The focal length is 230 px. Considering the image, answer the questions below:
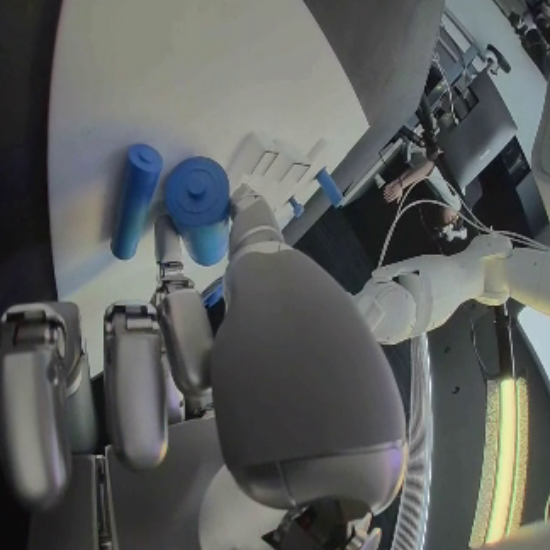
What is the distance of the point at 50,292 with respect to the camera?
0.085m

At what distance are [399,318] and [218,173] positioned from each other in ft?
1.145

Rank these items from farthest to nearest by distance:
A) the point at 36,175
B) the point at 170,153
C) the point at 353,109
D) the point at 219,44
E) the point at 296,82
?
1. the point at 353,109
2. the point at 296,82
3. the point at 170,153
4. the point at 219,44
5. the point at 36,175

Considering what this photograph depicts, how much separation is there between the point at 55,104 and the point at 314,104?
0.541 feet

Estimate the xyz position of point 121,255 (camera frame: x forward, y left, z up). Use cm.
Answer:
(9.5, 7.5, 0.8)

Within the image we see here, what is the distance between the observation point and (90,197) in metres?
0.073

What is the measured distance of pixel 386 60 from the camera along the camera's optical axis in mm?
189

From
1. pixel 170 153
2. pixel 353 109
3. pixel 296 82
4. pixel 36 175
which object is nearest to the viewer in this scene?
pixel 36 175

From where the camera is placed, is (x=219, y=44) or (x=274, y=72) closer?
(x=219, y=44)

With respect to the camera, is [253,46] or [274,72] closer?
[253,46]

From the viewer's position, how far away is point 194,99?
0.081 m

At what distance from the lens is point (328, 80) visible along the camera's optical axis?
0.145 meters

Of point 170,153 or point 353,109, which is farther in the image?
point 353,109

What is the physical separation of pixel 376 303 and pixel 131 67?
1.256 ft

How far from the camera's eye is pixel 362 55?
150 mm

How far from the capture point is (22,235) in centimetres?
5.3

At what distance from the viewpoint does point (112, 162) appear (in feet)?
0.232

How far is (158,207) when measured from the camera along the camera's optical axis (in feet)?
0.379

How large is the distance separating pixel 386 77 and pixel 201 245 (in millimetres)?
269

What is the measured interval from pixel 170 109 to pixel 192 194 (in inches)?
1.45

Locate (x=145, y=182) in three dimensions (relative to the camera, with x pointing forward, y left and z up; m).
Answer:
(0.074, 0.047, 0.029)

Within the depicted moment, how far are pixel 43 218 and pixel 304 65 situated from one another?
0.487ft

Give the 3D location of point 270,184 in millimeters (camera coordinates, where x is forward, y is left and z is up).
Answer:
(170, 2, 55)
